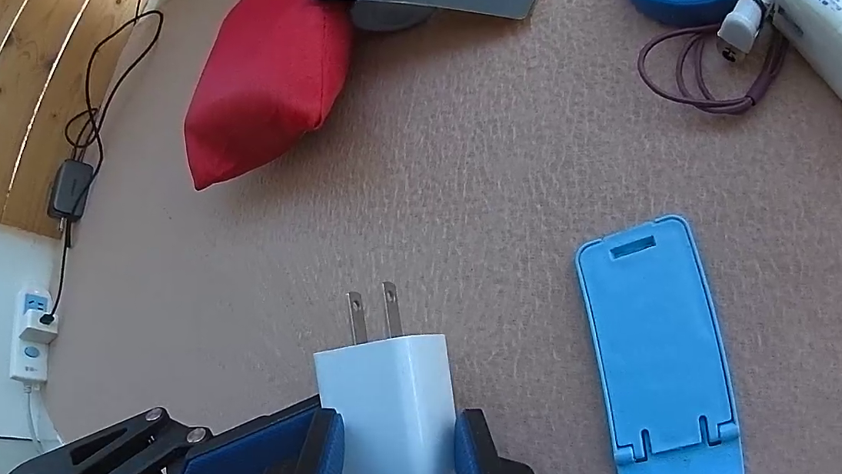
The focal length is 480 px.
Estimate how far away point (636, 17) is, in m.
0.137
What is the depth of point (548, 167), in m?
0.153
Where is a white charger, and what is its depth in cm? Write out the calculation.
Position in the image: (391, 390)
Edges: (326, 407), (452, 390)
Apparent span = √((452 - 326)² + (407 - 390)²) = 127 px
Physical span ≈ 3.3 cm
Depth = focal length × physical span / apparent span = 480 × 3.3 / 127 = 12.5 cm
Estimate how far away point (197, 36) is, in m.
0.361
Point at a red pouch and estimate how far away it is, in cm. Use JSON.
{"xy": [279, 56], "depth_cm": 18.1}
